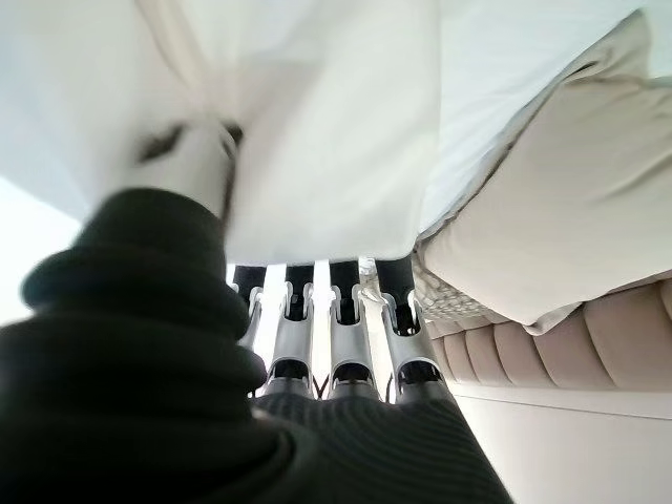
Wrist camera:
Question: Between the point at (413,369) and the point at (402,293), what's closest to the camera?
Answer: the point at (413,369)

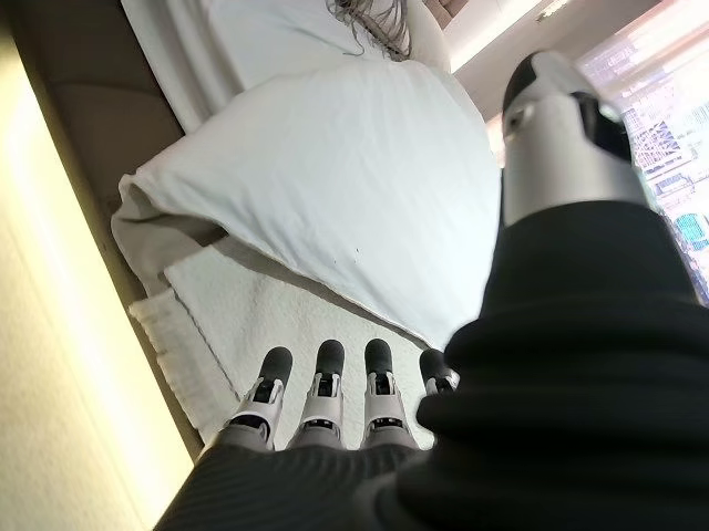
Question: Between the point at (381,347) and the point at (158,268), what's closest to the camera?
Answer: the point at (381,347)

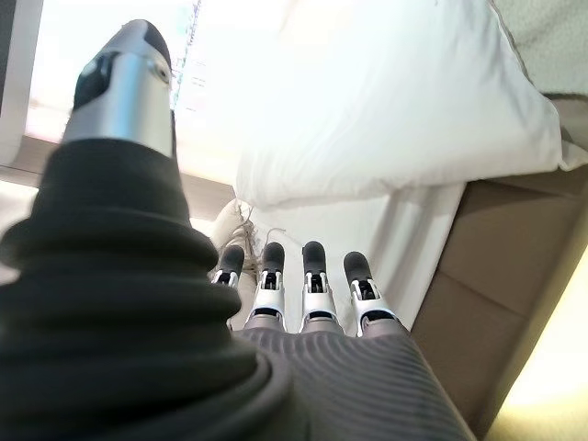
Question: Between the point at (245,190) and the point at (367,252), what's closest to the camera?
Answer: the point at (367,252)

